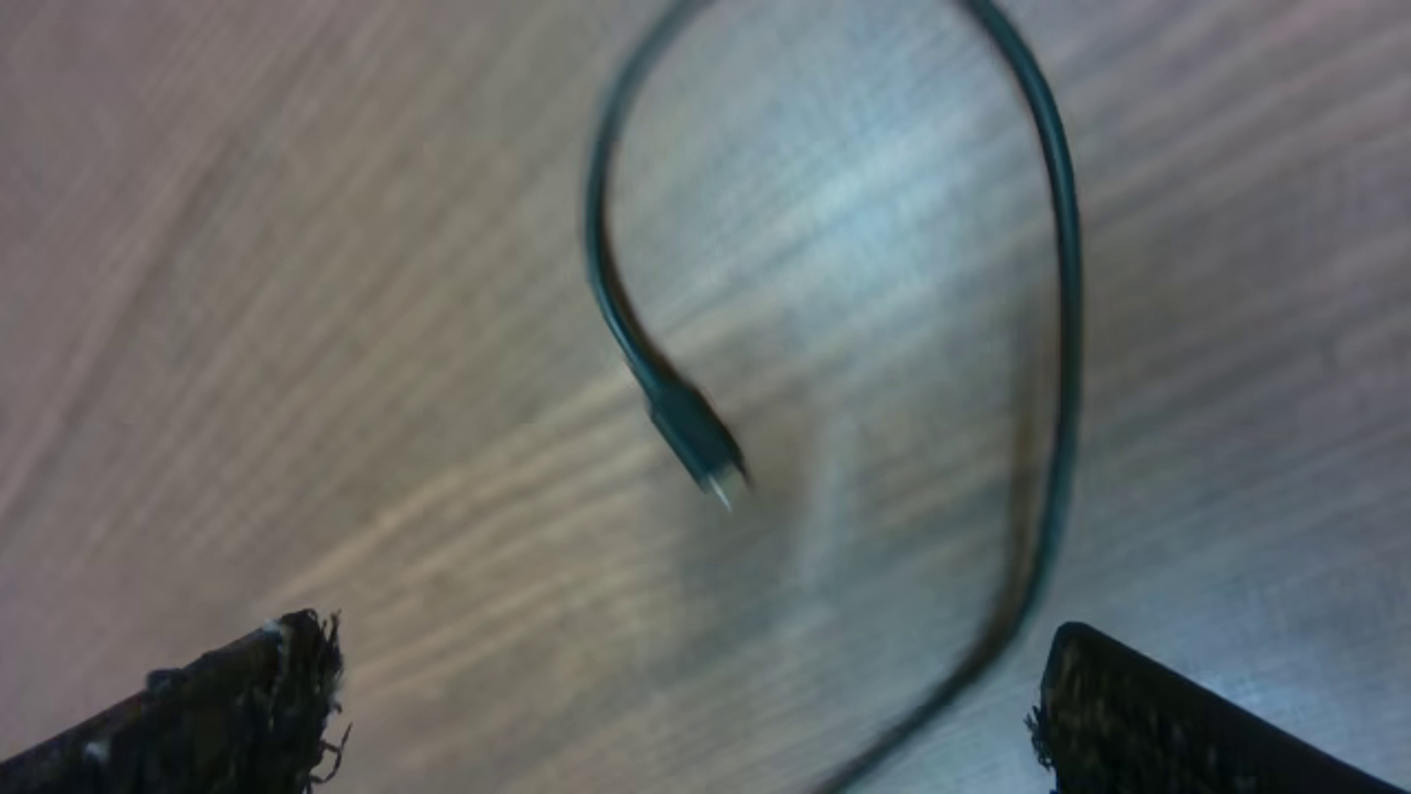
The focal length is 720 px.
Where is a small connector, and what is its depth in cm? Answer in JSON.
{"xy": [697, 437], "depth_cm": 17.2}
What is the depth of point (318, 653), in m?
0.09
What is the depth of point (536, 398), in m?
0.19
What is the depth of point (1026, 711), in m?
0.16
